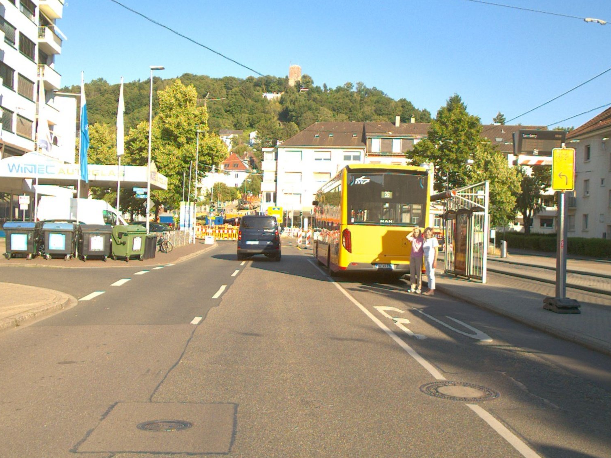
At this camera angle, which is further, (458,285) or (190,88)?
(190,88)

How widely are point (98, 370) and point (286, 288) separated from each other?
10040 millimetres

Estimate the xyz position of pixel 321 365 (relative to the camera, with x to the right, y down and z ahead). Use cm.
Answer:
(18, 149, 754)

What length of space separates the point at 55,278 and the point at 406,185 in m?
10.3

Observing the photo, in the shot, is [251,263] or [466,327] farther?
[251,263]

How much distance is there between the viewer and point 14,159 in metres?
36.1

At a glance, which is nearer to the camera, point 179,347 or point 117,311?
point 179,347

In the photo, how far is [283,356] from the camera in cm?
800

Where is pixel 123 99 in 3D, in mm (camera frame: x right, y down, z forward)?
(-7960, -5413, 28703)

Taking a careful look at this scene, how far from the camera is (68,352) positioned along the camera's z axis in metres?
8.12

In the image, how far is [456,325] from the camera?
11.0 m

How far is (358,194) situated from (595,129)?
44.7 meters

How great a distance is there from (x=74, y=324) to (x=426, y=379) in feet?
20.6

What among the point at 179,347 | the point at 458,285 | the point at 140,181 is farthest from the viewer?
the point at 140,181

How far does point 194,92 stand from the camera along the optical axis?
61.9 metres

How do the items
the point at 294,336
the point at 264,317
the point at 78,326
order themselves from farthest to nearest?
the point at 264,317 → the point at 78,326 → the point at 294,336

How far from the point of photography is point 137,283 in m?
17.7

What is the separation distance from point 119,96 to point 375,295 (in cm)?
1759

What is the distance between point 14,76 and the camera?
142ft

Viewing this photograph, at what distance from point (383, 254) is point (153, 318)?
8.70 metres

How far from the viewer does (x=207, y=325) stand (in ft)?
34.8

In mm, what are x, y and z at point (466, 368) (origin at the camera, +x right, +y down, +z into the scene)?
(1859, 1536, 7683)

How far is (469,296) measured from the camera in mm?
15110
